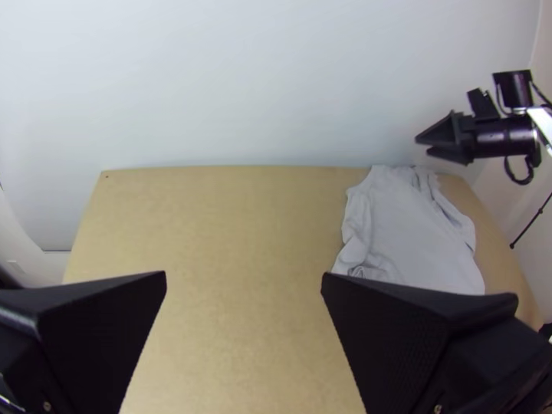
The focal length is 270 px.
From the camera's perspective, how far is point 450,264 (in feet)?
1.70

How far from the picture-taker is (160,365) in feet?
1.00

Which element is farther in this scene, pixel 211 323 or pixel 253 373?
pixel 211 323

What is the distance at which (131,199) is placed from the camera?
0.52 m

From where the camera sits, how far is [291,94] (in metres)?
0.56

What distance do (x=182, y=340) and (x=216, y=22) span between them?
0.56 m

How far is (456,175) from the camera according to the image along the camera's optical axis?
0.91 m

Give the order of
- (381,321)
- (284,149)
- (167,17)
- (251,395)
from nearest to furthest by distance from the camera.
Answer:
(381,321) → (251,395) → (167,17) → (284,149)

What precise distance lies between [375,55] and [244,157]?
420mm

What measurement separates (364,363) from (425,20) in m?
0.73

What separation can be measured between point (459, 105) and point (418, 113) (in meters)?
0.19

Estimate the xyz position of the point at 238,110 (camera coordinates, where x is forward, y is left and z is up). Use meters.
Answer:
(0.564, 0.081, 0.218)

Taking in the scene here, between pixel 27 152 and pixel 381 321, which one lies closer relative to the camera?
pixel 381 321

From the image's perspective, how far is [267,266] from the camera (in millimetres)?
463

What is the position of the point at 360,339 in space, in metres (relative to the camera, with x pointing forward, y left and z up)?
(0.077, -0.029, -0.043)

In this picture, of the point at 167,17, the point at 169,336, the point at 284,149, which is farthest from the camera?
the point at 284,149

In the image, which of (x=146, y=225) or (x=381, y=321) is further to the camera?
(x=146, y=225)

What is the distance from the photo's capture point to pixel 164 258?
435mm

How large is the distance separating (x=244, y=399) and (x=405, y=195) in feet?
2.05

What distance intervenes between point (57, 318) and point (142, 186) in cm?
57.8

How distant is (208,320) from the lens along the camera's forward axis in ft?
1.23

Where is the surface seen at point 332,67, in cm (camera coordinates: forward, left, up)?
(53.1, -13.5, 31.4)

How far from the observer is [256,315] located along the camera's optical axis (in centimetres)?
39.4
